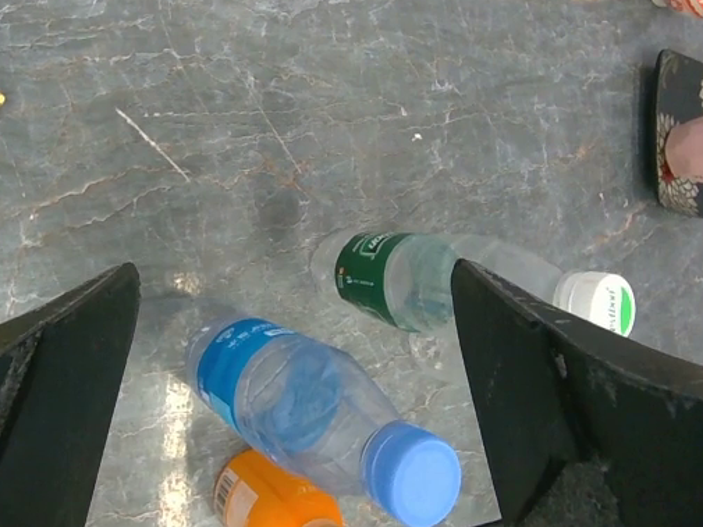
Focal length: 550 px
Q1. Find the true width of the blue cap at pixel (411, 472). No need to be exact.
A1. Around 4 cm.

